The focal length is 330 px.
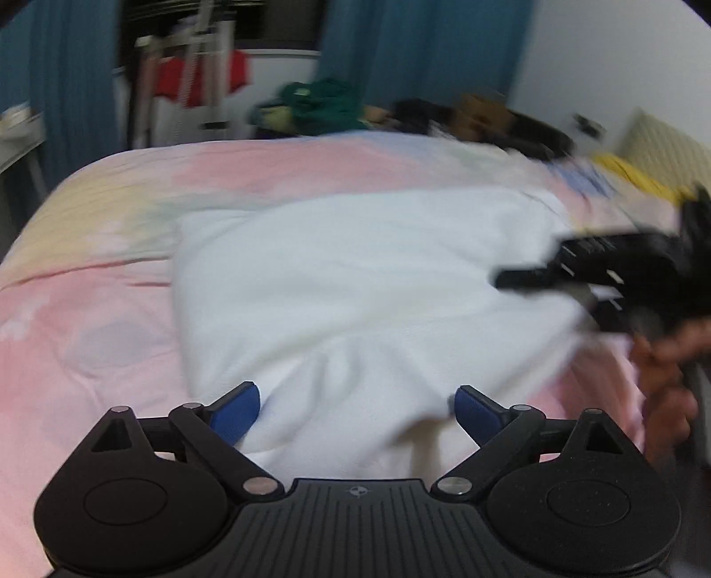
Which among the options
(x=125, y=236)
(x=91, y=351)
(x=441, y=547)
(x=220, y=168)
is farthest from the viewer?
(x=220, y=168)

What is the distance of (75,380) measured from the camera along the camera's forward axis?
191 mm

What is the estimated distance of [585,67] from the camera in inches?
44.22

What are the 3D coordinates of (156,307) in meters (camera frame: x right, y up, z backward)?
(-0.183, 0.003, -0.268)

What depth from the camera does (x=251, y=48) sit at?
53.74 inches

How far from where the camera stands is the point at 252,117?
1370 millimetres

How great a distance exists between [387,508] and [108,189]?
1.941ft

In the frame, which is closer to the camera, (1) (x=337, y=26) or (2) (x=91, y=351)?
(2) (x=91, y=351)

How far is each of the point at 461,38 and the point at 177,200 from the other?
6.258 ft

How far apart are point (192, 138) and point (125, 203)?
3.625ft

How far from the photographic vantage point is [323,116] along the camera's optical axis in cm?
130.7

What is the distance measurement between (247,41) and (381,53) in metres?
0.755

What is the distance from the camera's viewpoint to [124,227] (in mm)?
352

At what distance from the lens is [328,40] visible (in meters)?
1.290

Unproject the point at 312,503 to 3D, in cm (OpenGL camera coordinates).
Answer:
(-0.9, -3.7, -5.6)

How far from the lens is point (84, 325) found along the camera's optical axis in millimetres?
230

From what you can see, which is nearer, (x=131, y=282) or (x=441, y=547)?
(x=441, y=547)

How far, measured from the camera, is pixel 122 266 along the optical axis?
0.300 meters

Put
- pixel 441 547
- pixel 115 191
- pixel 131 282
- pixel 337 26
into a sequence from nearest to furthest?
pixel 441 547 → pixel 131 282 → pixel 115 191 → pixel 337 26

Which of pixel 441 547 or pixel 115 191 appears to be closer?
pixel 441 547

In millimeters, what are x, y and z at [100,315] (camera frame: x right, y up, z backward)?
(-237, -5, -244)

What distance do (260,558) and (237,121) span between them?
6.301 feet

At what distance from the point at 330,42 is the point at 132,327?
173.1 cm
